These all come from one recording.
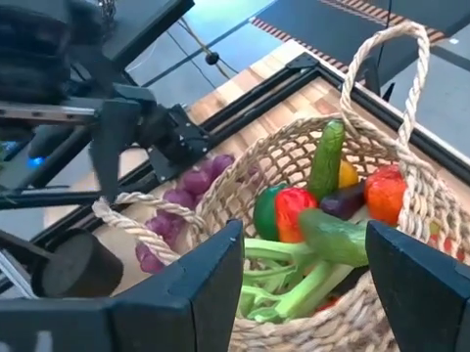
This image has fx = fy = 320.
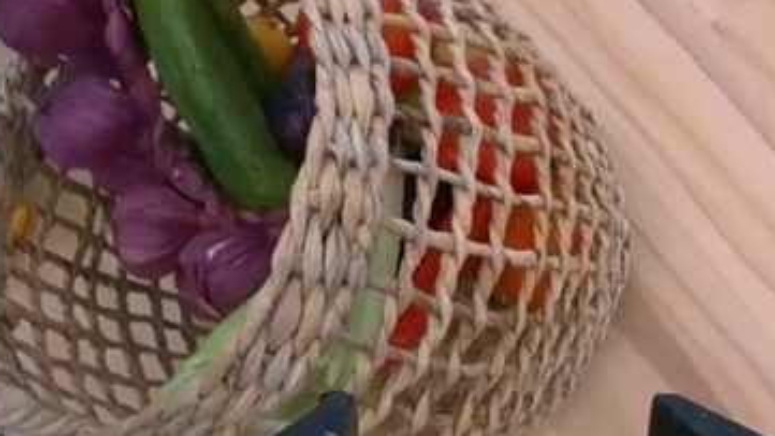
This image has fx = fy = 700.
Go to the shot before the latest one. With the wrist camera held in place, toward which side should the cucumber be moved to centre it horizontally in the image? Left
